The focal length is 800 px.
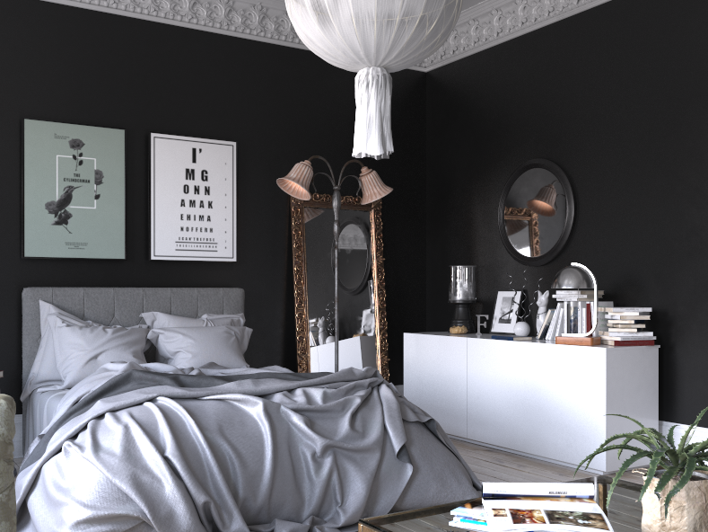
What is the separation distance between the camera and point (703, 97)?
18.0 feet

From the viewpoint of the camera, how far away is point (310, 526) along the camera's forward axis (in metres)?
3.99

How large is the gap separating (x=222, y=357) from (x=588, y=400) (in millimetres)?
2742

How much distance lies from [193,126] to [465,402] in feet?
10.8

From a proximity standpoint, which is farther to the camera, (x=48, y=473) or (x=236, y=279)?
(x=236, y=279)

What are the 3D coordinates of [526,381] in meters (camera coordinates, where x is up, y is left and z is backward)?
(-0.87, -1.31, -5.97)

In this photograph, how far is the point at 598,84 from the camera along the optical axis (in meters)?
6.29

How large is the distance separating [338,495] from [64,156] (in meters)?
3.68

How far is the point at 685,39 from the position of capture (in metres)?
5.62

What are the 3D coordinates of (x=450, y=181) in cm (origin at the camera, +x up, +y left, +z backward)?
(84, -95, -788)

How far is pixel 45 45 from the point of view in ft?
20.8

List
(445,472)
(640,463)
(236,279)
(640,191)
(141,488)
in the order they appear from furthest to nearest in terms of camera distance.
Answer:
1. (236,279)
2. (640,191)
3. (640,463)
4. (445,472)
5. (141,488)

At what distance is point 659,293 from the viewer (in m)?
5.74

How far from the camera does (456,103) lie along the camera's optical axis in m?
7.82

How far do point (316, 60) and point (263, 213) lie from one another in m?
1.56

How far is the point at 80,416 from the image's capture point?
167 inches

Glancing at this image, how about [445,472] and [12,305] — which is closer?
[445,472]

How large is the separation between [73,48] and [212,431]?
12.5 ft

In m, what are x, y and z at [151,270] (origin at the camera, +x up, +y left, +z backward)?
(-0.04, 1.69, -6.70)

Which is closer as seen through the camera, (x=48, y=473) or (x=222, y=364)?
(x=48, y=473)

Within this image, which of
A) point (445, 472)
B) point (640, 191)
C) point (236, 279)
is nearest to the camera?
point (445, 472)

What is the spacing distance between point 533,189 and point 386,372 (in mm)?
2257

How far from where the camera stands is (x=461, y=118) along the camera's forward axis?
774 cm
